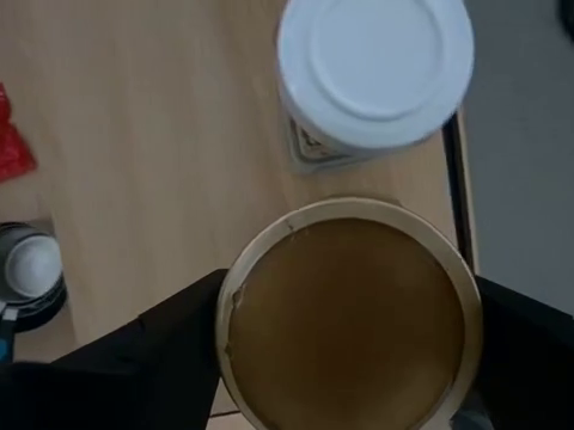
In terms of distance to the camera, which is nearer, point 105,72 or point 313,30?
point 313,30

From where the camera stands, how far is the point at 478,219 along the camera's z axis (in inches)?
44.16

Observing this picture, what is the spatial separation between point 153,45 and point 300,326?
0.16 metres

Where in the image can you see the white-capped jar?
(374,66)

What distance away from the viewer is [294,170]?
0.19 meters

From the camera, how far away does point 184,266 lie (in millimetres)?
195

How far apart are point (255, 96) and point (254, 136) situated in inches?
0.78

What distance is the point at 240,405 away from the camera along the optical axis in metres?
0.08

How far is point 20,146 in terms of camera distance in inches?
13.02

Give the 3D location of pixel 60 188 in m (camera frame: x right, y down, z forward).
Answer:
(-0.109, -0.013, 0.192)

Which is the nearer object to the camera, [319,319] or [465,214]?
[319,319]

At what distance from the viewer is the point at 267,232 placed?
0.08 metres

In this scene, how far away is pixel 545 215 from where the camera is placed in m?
1.12

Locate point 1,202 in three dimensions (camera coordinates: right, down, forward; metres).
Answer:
(-0.241, -0.011, 0.337)

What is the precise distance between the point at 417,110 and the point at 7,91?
0.37 metres

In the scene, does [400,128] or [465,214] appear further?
[465,214]

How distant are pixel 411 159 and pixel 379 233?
0.406 feet

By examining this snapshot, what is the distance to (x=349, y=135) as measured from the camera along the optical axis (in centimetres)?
8.7

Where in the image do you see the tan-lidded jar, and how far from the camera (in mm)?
(348, 317), 83 mm
